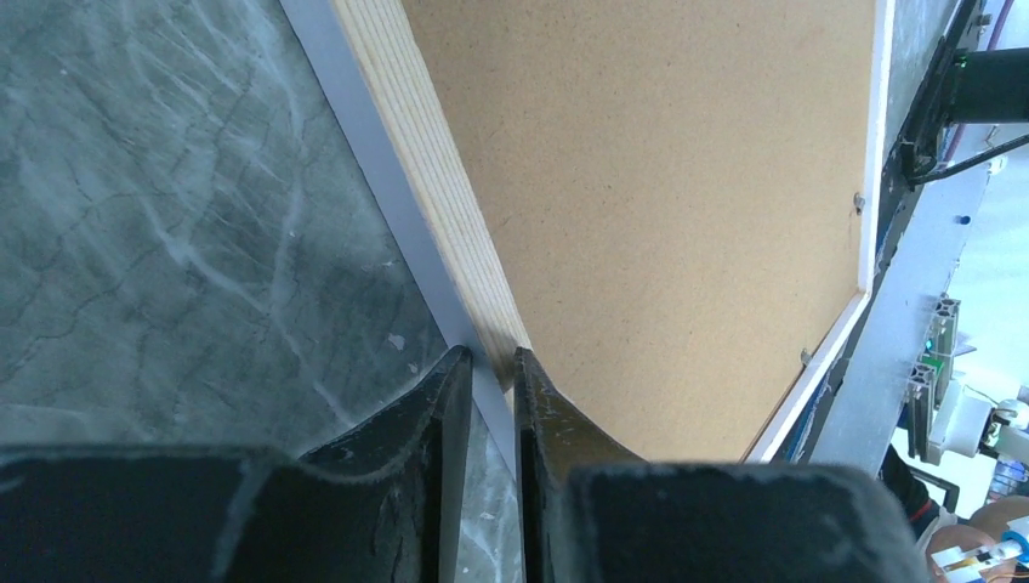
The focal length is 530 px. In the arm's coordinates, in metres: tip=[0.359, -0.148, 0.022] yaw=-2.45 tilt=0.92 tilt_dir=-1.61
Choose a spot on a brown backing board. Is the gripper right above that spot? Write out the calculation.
Brown backing board: at (659, 120)
Where the gripper would land: (491, 356)
Gap right in the image ≈ 0.084 m
Gap up in the image ≈ 0.069 m
Image right, in the arm's axes = (cos(yaw), sin(yaw)) = (cos(-2.45), sin(-2.45)) = (-0.770, -0.638)
Image up, in the arm's axes = (-sin(yaw), cos(yaw)) = (0.638, -0.770)
Move = gap right * image right + gap up * image up = 0.084 * (-0.770, -0.638) + 0.069 * (0.638, -0.770) = (-0.021, -0.107) m
Goal = tip + move = (0.359, -0.148) + (-0.021, -0.107) = (0.338, -0.255) m
Distance to move = sqrt((-0.021)^2 + (-0.107)^2) = 0.109 m
Lined up (within 0.02 m)? 0.109 >= 0.02, so no
